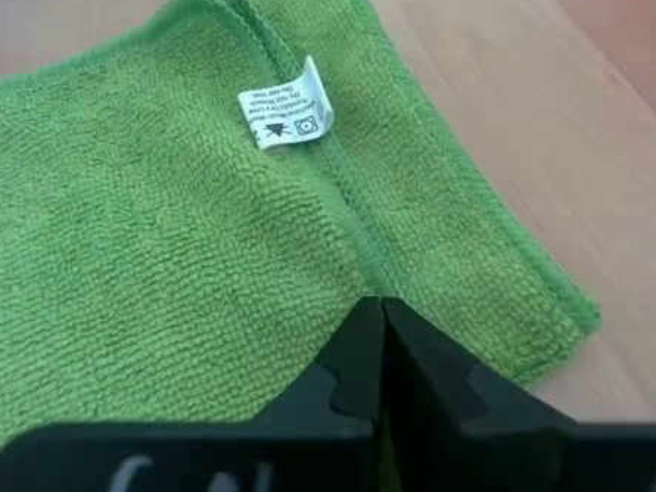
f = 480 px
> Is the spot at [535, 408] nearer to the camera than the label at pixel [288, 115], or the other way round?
The spot at [535, 408].
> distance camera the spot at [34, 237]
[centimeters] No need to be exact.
12 cm.
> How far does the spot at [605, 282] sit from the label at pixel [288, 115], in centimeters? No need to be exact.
It comes to 8 cm.
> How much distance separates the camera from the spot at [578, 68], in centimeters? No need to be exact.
12 cm from the camera.
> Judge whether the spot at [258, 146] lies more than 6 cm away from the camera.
yes
